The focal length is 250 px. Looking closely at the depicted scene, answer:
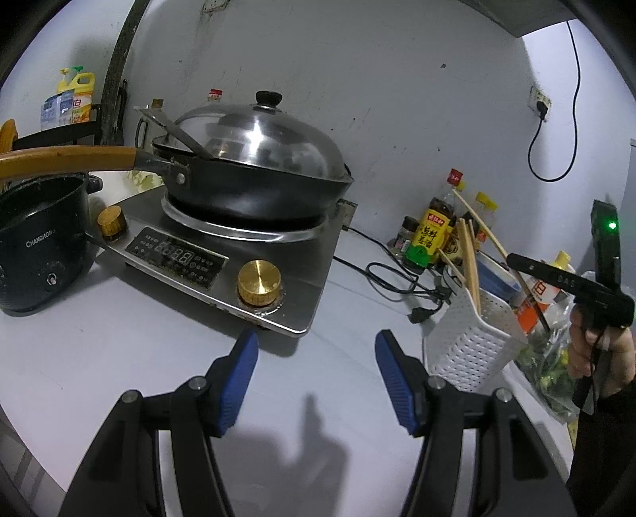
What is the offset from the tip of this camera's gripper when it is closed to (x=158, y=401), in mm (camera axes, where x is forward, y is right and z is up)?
(-67, -55, -11)

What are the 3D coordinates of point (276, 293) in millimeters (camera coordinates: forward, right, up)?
(214, -34, -20)

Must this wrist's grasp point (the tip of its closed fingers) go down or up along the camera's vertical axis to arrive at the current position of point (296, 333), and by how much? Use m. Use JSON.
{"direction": "down", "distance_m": 0.021}

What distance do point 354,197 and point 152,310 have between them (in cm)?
53.1

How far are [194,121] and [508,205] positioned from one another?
774 millimetres

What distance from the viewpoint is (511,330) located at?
0.25 meters

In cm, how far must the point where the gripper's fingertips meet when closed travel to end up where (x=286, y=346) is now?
15.3

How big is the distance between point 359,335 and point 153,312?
26.9 cm

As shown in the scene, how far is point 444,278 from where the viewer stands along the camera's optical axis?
1.614ft

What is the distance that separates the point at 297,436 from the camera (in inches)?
7.21

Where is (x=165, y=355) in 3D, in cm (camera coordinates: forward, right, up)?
(20.5, -15.3, -8.6)

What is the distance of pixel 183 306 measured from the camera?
26.9 centimetres

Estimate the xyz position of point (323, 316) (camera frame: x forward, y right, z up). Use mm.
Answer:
(335, 12, -63)

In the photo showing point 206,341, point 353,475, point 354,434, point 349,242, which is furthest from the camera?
point 349,242

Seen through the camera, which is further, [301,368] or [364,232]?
[364,232]

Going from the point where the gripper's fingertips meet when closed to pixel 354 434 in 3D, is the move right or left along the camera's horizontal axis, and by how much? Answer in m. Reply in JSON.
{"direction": "right", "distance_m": 0.039}

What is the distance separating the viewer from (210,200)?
0.25 m

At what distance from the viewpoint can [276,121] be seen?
0.27 meters

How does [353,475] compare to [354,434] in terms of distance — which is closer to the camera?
[353,475]

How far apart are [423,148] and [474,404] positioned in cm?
62.0

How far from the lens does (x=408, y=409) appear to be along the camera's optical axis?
66 mm

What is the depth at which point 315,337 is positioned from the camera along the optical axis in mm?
296

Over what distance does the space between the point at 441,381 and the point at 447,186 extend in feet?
1.72

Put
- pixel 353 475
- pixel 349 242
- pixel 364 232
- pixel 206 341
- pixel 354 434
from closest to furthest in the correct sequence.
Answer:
pixel 353 475 → pixel 354 434 → pixel 206 341 → pixel 349 242 → pixel 364 232

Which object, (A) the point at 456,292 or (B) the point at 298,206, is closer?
(B) the point at 298,206

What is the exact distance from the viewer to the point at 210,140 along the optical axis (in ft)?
0.73

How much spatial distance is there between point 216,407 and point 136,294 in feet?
0.90
